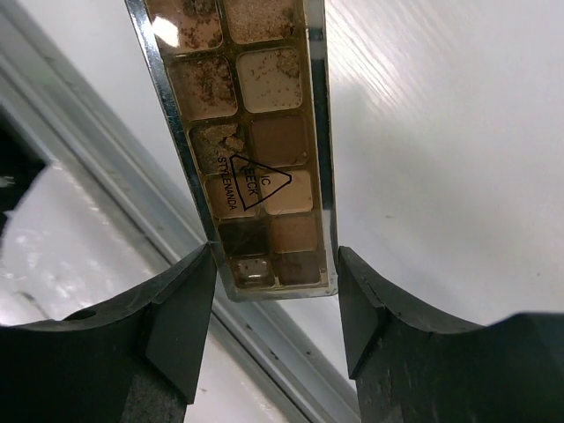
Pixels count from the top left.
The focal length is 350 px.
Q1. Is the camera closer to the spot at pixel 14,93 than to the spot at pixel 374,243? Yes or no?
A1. No.

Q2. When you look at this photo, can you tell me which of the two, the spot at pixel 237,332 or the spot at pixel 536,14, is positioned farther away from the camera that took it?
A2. The spot at pixel 237,332.

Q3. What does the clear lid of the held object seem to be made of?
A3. Clear plastic

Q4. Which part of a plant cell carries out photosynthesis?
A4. The chloroplast

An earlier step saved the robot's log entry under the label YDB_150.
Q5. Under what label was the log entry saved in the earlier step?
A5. The log entry was saved under the label YDB_150.

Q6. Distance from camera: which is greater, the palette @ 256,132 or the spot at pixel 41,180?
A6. The spot at pixel 41,180.

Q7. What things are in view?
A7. Two black gripper fingers, a brown-toned makeup palette, a white surface, a greyish rail-like strip

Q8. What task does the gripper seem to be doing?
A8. It seems to be picking up or moving a makeup palette over a white surface.

